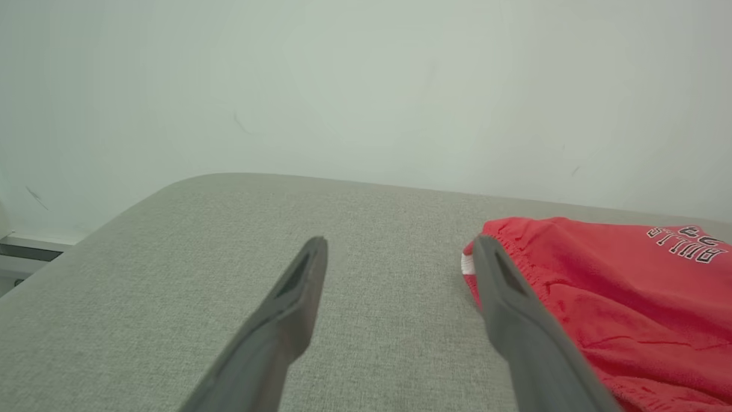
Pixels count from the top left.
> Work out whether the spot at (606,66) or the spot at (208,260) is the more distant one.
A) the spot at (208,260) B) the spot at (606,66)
B
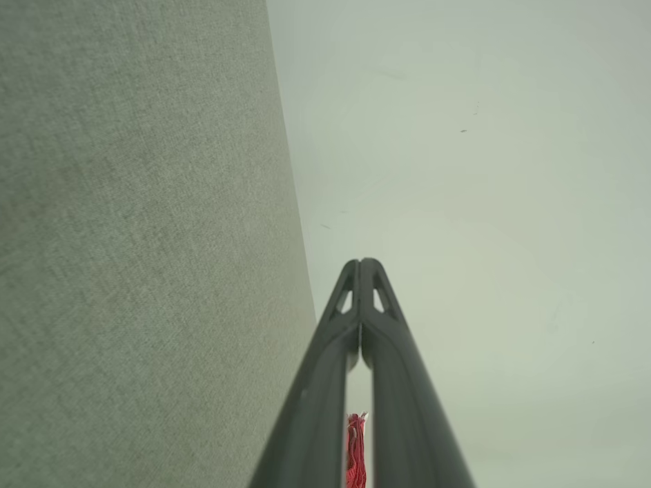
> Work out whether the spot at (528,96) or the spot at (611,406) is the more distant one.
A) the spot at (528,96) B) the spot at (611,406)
B
